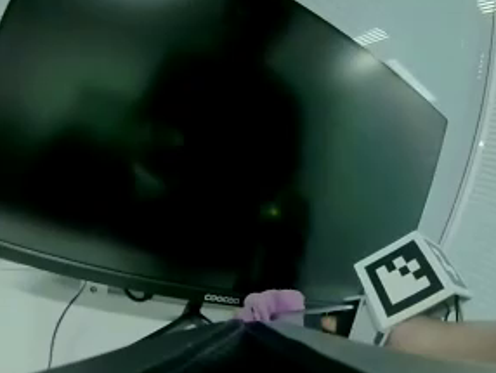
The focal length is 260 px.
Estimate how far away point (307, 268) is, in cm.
33.6
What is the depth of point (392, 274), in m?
0.197
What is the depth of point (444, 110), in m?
0.625
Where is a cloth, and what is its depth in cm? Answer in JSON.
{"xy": [273, 306], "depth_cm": 28.5}
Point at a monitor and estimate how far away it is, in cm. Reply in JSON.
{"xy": [196, 139], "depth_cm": 25.5}
